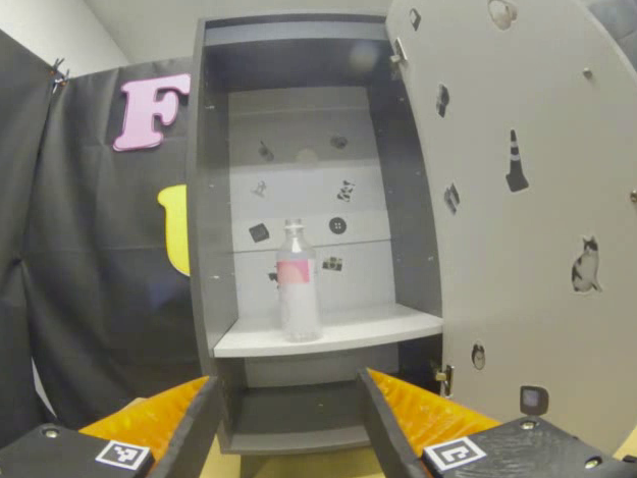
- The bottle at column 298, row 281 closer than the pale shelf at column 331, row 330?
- yes
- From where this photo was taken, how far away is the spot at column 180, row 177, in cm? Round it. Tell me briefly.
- The spot at column 180, row 177 has a depth from the camera of 96 cm.
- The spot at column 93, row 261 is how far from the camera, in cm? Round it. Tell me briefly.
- The range from the camera to the spot at column 93, row 261 is 86 cm.
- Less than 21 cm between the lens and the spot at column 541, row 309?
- no
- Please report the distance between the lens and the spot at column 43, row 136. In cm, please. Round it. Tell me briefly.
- In this image, the depth of the spot at column 43, row 136 is roughly 89 cm.
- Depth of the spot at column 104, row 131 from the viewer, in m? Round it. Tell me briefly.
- The spot at column 104, row 131 is at a depth of 0.95 m.
